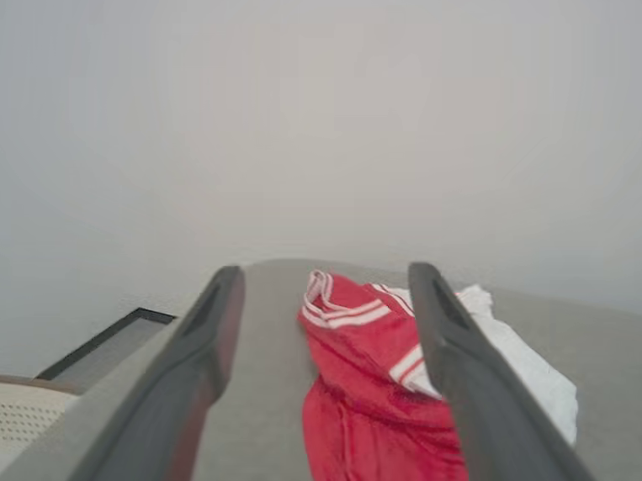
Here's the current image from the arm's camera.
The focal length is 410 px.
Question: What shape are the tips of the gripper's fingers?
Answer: The tips of the fingers are rounded.

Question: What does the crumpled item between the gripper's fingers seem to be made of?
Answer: It seems to be made of soft fabric.

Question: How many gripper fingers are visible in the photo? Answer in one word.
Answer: Two

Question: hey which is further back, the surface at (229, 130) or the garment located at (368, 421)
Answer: The surface at (229, 130)

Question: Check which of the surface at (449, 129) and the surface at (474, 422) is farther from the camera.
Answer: The surface at (449, 129)

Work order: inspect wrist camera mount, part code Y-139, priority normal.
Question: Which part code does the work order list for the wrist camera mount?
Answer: The work order lists part code Y-139.

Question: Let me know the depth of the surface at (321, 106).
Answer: 26.0 inches

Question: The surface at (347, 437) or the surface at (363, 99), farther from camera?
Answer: The surface at (363, 99)

